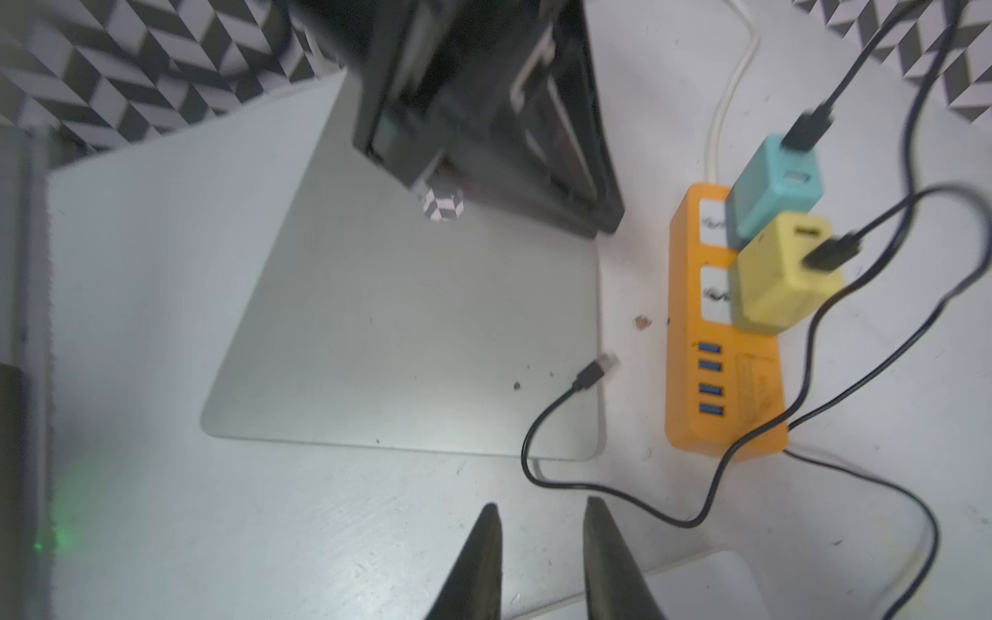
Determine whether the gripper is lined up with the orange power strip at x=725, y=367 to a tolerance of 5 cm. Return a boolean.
False
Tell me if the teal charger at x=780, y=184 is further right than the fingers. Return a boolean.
True
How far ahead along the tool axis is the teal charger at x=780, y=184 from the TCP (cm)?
The teal charger at x=780, y=184: 12.1 cm.
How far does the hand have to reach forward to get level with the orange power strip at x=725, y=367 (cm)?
8.9 cm forward.
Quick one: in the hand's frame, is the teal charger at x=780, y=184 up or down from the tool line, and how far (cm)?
The gripper should go 6.6 cm up.
